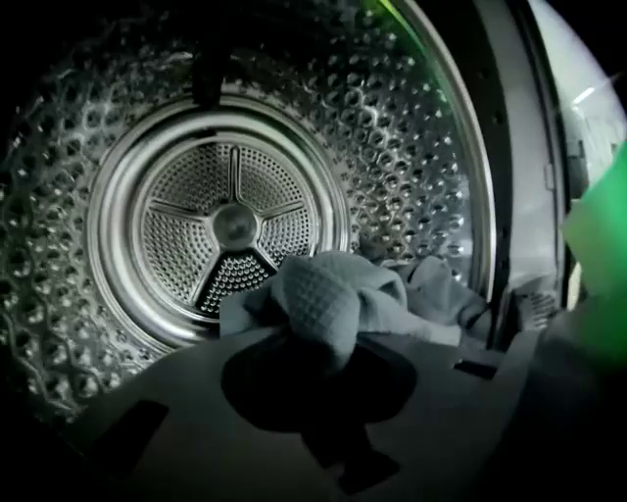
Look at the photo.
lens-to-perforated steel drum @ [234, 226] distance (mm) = 287
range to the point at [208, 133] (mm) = 226
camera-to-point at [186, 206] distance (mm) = 231
